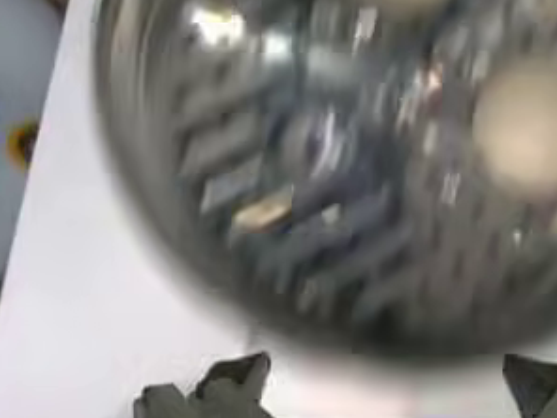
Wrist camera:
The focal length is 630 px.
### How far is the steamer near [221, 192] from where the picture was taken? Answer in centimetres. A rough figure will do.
35

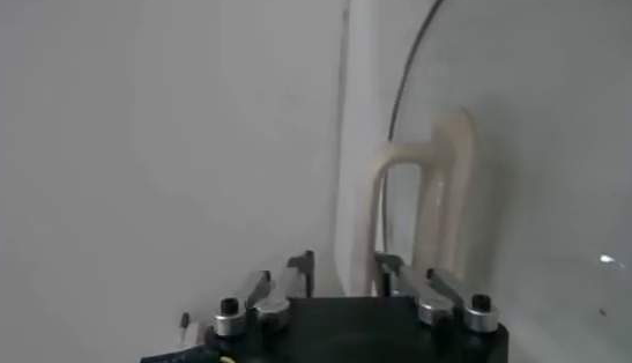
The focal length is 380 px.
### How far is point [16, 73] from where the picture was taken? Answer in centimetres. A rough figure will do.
44

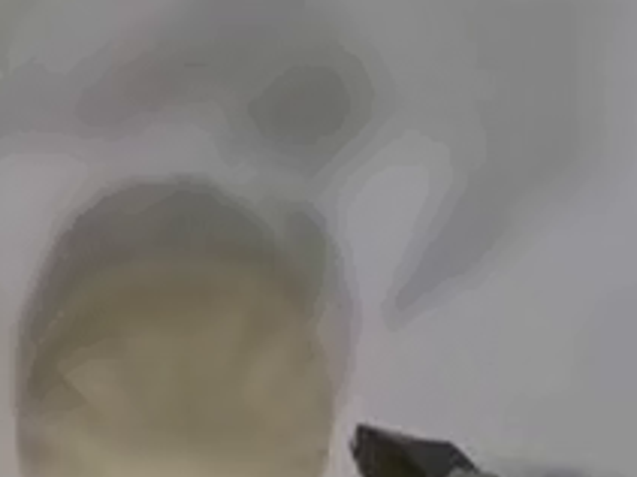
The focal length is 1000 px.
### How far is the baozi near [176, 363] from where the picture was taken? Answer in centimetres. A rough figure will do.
24

